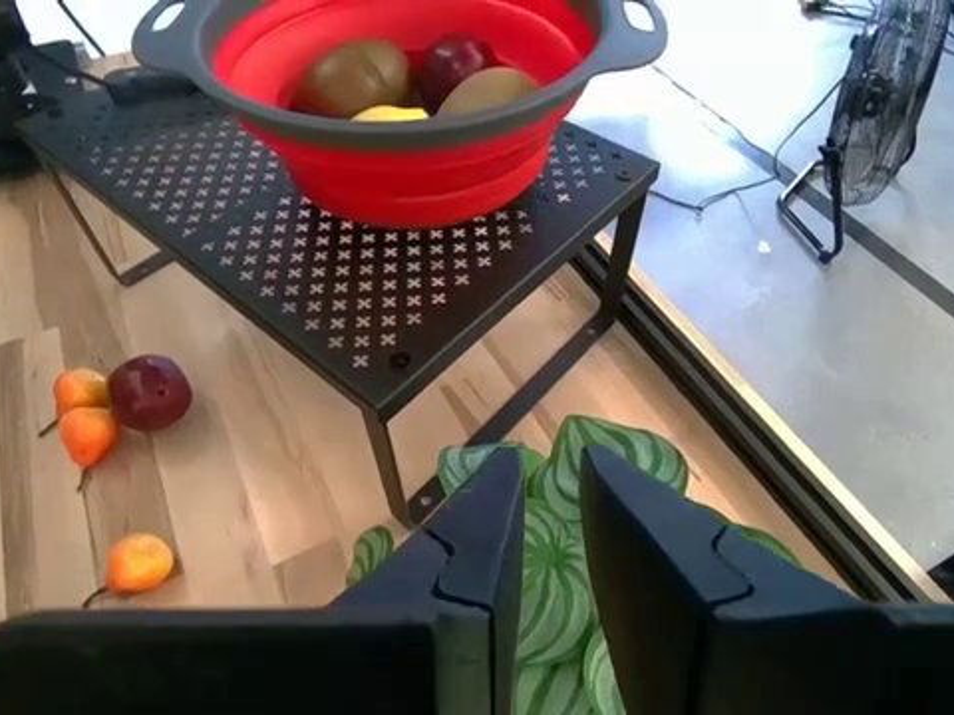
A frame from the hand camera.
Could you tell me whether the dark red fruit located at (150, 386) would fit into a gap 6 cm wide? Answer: Yes
